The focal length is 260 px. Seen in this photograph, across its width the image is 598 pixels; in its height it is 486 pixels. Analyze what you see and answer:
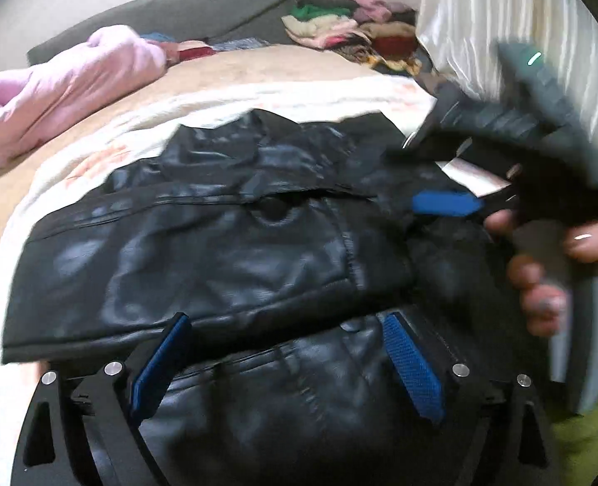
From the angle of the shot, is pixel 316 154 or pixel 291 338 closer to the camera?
pixel 291 338

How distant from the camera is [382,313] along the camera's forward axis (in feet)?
0.54

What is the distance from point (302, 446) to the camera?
10.4 cm

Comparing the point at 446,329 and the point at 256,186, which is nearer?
the point at 446,329

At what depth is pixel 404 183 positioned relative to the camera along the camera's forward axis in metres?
0.25

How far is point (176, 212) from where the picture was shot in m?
0.18

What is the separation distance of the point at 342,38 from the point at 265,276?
1721 mm

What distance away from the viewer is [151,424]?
0.10m

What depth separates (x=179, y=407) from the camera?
109 millimetres

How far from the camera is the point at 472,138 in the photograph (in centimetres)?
8.6

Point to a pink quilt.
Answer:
[62,87]

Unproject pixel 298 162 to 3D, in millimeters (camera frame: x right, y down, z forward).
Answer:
(0, -84, 261)

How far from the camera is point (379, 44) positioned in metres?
1.29

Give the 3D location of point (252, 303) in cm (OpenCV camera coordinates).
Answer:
(-2.7, 3.6, 14.8)

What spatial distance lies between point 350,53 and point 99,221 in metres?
1.68

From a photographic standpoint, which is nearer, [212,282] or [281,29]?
[212,282]

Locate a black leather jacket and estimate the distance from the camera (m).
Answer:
(212,257), 0.165 m

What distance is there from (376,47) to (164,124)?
1.62 m

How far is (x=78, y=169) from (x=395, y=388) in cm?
50.9

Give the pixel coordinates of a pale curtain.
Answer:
[473, 33]
